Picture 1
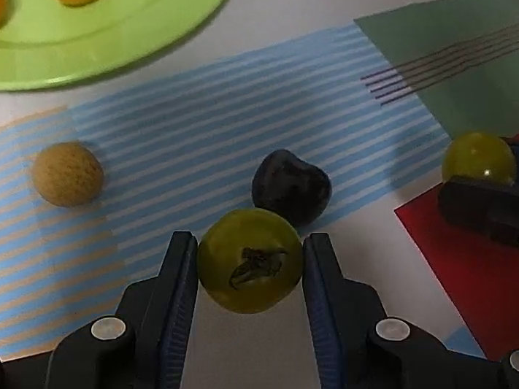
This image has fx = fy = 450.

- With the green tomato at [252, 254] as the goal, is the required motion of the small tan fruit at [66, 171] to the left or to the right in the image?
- Right
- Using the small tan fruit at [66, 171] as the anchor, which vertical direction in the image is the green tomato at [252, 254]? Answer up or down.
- Down
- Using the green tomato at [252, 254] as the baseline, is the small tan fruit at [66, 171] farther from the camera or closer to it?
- Farther
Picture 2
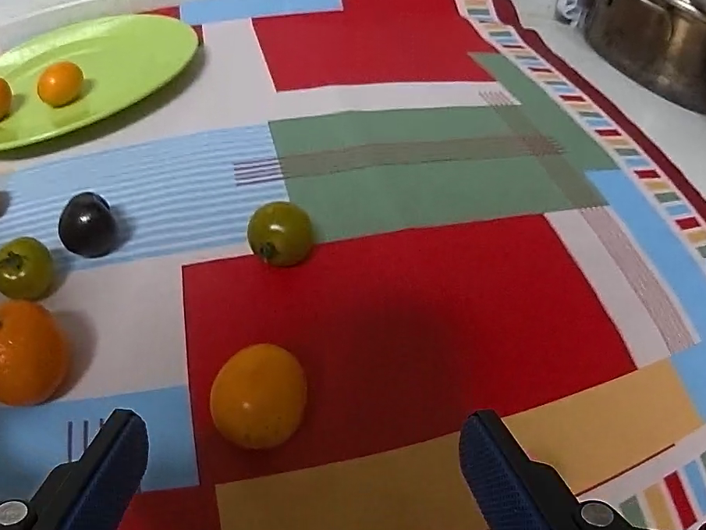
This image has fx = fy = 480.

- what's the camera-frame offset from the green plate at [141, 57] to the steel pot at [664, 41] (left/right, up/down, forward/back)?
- Right by 470mm, up by 49mm, back by 20mm
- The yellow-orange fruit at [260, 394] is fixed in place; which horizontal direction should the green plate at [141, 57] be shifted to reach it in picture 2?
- Right
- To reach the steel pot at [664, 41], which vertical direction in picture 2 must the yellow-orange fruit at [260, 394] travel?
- Up
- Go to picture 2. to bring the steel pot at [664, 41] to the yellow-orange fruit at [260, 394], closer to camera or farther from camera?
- Closer
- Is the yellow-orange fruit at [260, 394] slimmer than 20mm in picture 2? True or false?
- False
